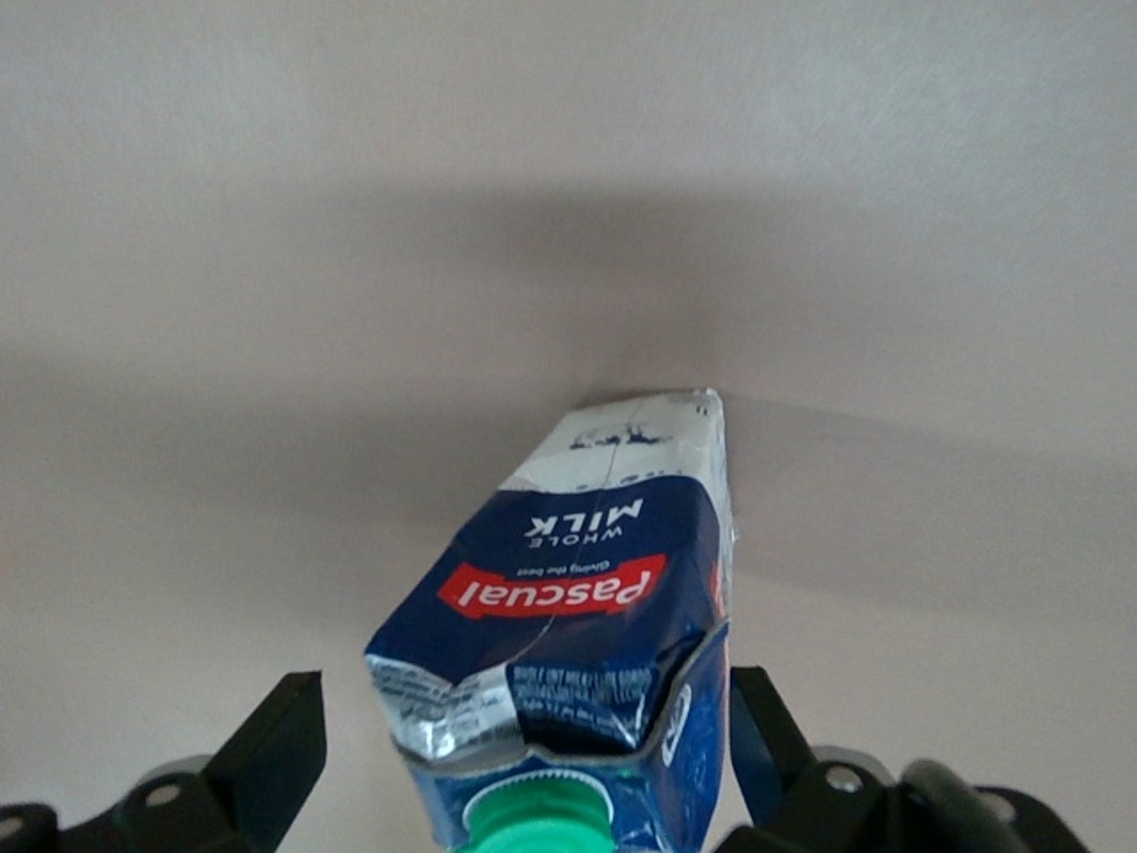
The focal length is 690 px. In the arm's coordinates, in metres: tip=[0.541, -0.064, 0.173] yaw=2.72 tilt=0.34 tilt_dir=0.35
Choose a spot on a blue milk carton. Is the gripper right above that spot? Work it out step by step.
Blue milk carton: at (551, 665)
Spot straight below the gripper: (527, 679)
Offset right in the image ≈ 0.013 m
Offset up in the image ≈ 0.023 m
Image right, in the arm's axes = (cos(yaw), sin(yaw)) = (cos(2.72), sin(2.72)) = (-0.912, 0.409)
Image up, in the arm's axes = (-sin(yaw), cos(yaw)) = (-0.409, -0.912)
Move = offset right × image right + offset up × image up = 0.013 × (-0.912, 0.409) + 0.023 × (-0.409, -0.912) = (-0.021, -0.016) m
Target = tip + move = (0.541, -0.064) + (-0.021, -0.016) = (0.520, -0.080) m
Distance to move = √((-0.021)² + (-0.016)²) = 0.026 m
Lined up (within 0.02 m)? 0.026 ≥ 0.02, so no
